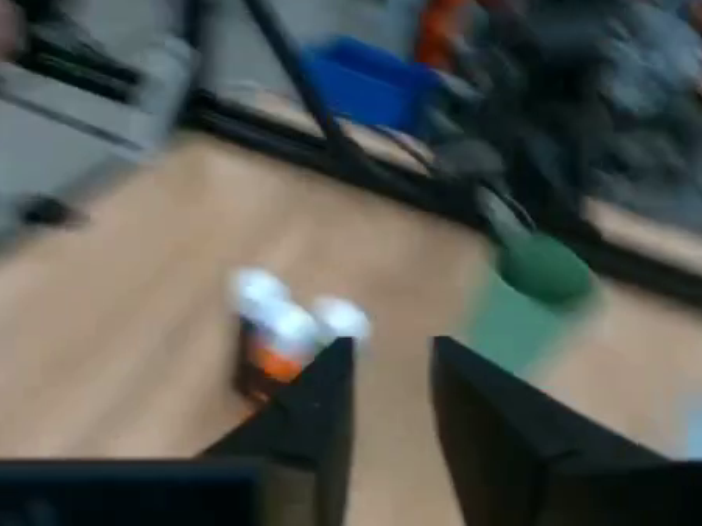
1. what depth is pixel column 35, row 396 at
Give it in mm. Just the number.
344
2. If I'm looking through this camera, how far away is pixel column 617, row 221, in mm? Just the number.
710
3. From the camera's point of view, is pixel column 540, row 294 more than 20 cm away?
yes
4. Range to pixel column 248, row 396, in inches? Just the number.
13.8
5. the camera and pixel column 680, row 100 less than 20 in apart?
yes
